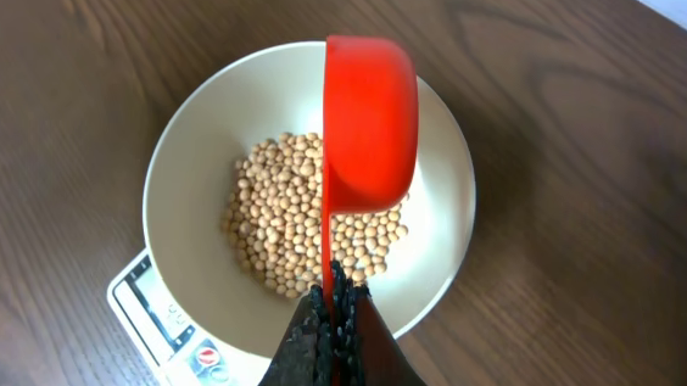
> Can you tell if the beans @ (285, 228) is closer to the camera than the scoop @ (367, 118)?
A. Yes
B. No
B. No
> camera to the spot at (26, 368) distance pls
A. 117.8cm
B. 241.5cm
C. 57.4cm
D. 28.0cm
D. 28.0cm
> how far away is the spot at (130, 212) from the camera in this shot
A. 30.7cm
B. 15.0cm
A. 30.7cm
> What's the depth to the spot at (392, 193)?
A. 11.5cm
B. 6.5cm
A. 11.5cm
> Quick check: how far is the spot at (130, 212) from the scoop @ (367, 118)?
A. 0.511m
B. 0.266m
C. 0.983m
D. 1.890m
B. 0.266m
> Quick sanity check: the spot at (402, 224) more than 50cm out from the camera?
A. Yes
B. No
B. No
